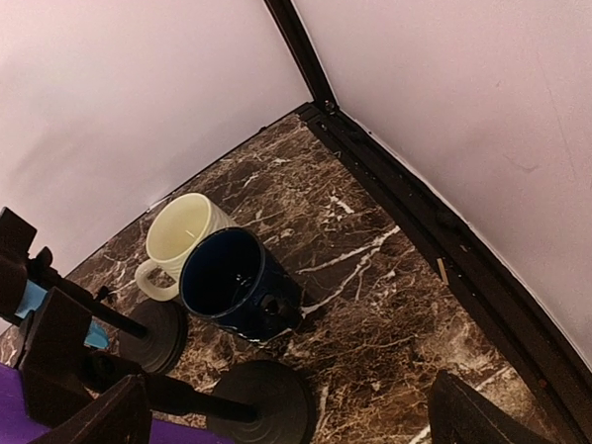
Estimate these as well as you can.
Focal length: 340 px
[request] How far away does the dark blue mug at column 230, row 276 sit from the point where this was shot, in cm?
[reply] 33.7
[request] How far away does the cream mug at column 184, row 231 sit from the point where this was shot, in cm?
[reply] 38.7
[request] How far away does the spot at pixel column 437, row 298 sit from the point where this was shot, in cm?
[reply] 28.1
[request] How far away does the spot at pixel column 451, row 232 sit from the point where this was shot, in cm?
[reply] 35.0
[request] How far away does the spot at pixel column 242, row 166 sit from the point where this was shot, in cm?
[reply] 50.6
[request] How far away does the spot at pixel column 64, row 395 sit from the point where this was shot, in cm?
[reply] 9.7
